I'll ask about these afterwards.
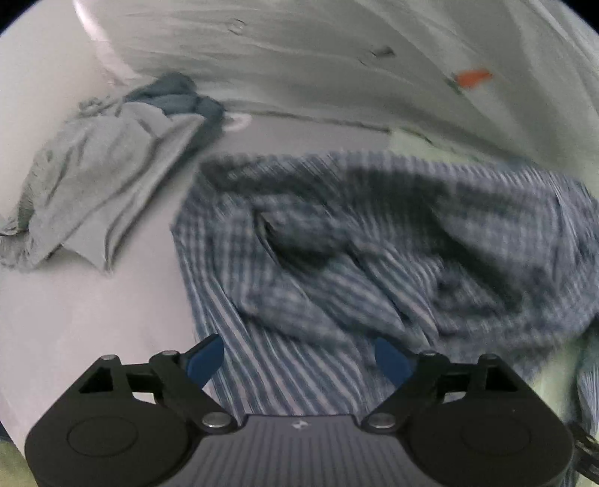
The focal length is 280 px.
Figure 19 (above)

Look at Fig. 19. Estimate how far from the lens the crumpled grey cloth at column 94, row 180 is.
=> 26.1 cm
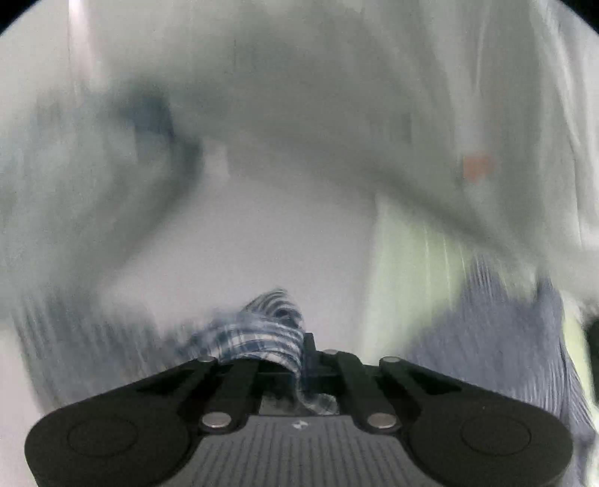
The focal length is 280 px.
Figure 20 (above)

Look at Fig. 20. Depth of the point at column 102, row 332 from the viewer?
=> 19.0 cm
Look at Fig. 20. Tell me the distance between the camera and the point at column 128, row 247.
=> 23.1 cm
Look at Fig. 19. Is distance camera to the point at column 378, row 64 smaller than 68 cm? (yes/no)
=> yes
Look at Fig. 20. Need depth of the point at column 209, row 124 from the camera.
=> 35.5 cm
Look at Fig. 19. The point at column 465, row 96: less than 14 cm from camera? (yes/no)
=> no
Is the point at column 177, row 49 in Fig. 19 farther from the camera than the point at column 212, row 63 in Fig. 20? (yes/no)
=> yes
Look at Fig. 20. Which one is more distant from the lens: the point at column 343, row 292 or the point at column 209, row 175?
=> the point at column 209, row 175
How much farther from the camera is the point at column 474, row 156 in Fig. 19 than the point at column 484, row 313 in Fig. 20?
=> 4.6 cm
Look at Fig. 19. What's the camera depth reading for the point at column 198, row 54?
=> 34.0 cm
